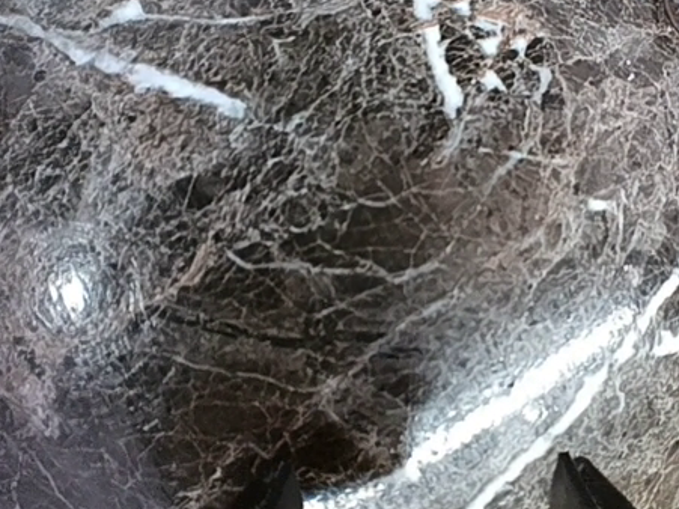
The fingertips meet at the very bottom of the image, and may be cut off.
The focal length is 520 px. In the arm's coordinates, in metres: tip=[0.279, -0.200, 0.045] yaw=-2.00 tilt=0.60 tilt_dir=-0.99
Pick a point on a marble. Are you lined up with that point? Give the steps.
Marble: at (353, 204)
Where the gripper would land if lowered straight down: (382, 437)
Gap right in the image ≈ -0.006 m
Gap up in the image ≈ 0.060 m
Image right, in the arm's axes = (cos(yaw), sin(yaw)) = (cos(-2.00), sin(-2.00)) = (-0.416, -0.909)
Image up, in the arm's axes = (-sin(yaw), cos(yaw)) = (0.909, -0.416)
Move = gap right · image right + gap up · image up = -0.006 · (-0.416, -0.909) + 0.060 · (0.909, -0.416) = (0.057, -0.020) m
New position = tip + move = (0.279, -0.200) + (0.057, -0.020) = (0.336, -0.220) m
Length of the move = √(0.057² + (-0.020)²) = 0.060 m
Lined up (within 0.02 m)? 0.060 ≥ 0.02, so no
